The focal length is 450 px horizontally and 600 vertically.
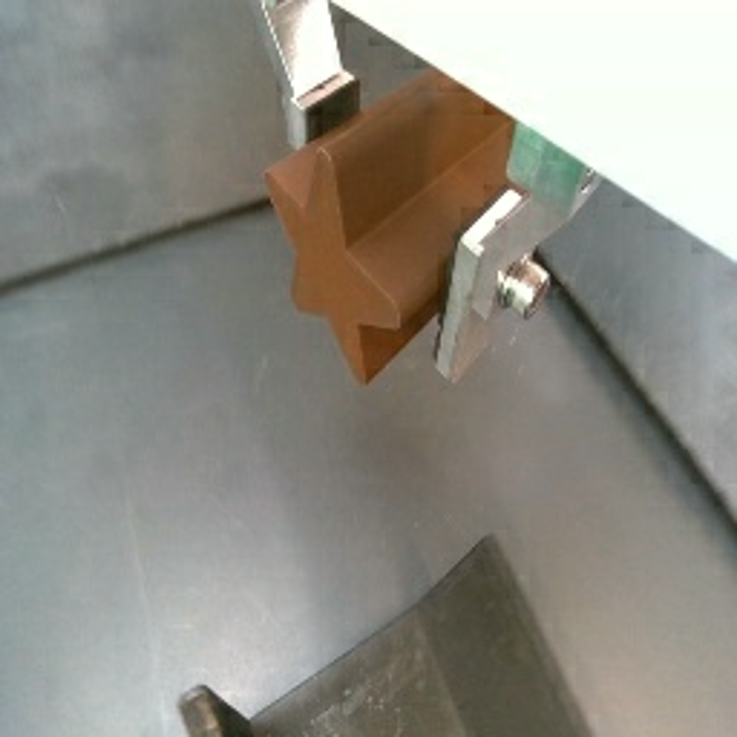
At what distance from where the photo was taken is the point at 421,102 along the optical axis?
0.388 feet

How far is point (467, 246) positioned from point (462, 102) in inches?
1.65

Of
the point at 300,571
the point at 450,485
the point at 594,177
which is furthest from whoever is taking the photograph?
the point at 450,485

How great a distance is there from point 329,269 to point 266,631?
0.120m

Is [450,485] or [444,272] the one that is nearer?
[444,272]

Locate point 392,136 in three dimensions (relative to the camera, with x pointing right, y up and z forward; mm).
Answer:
(8, 45, 114)

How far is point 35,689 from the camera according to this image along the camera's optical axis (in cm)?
17.1

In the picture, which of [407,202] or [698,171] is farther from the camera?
[407,202]

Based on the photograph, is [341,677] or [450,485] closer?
[341,677]

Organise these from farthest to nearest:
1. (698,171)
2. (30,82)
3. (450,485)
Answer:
(30,82)
(450,485)
(698,171)

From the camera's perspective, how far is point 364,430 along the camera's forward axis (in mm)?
226

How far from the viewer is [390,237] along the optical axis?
0.118m

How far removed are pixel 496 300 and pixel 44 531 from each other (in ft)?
0.667

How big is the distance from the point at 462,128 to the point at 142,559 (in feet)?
0.588

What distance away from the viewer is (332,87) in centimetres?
14.0

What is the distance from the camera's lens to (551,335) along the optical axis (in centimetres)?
26.0

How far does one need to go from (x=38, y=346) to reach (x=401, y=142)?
0.728ft

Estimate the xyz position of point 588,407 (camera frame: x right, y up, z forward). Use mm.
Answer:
(122, -14, 239)

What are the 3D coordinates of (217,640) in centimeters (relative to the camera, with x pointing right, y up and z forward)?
(-5.8, -8.2, 18.1)

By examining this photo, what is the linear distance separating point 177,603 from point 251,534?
1.42 inches

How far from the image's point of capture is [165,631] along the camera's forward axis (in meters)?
0.181

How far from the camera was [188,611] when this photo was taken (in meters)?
0.185

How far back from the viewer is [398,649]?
0.177 m
